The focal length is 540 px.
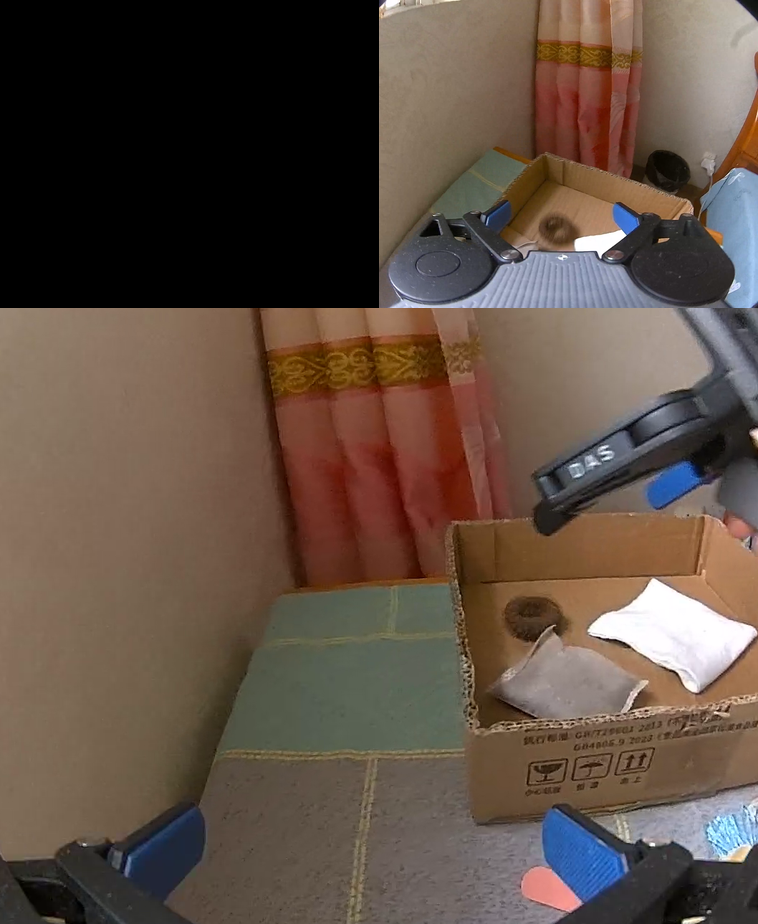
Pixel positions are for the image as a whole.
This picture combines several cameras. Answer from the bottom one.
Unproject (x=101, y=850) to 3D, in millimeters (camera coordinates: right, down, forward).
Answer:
(-55, 45, 88)

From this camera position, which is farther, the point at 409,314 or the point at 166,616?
the point at 409,314

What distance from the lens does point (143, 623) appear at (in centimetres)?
31.4

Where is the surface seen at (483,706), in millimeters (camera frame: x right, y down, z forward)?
(67, 57, 333)

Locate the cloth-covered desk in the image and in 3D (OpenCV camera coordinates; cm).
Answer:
[308, 846], at (-4.0, 12.9, 27.9)

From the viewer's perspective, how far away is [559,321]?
932mm

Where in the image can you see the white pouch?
[678, 635]

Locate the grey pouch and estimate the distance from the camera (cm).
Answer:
(566, 685), 31.3 cm

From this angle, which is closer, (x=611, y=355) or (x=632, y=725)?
(x=632, y=725)

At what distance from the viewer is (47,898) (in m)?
0.072

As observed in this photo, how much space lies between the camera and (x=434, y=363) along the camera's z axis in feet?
2.143

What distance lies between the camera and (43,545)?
0.722 feet

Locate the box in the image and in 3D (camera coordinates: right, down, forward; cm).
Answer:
[653, 754], at (14.1, 6.7, 24.2)

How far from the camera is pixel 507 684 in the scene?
327mm

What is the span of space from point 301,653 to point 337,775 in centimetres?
13.6

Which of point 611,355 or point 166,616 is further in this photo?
point 611,355

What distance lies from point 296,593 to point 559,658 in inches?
10.79

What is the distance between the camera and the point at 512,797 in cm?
26.2

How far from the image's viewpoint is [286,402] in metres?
0.653

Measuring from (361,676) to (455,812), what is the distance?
0.141 meters

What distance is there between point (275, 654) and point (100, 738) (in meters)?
0.198
